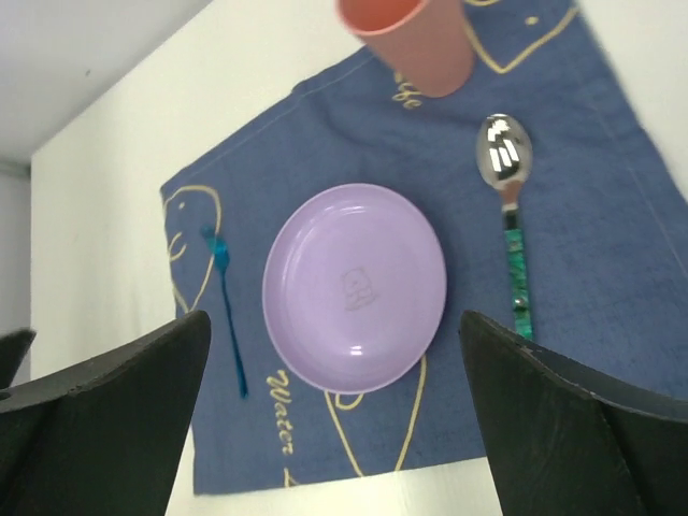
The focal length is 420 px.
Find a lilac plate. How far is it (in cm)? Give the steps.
Location: (355, 280)
Opposite edges: (354, 184), (354, 392)
Apparent size = 392 − 184 = 208 px
True size ≈ 19.8 cm
Distance from the camera = focal length × true size ÷ apparent size = 420 × 19.8 ÷ 208 = 40.0 cm
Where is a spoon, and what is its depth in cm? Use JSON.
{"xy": [505, 149], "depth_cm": 34.2}
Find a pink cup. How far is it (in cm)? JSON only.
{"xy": [419, 37], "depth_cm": 30.8}
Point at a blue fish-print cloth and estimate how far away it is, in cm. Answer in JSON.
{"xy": [605, 212], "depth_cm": 31.5}
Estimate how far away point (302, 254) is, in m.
0.449
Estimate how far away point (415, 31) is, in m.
0.301
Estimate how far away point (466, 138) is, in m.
0.380
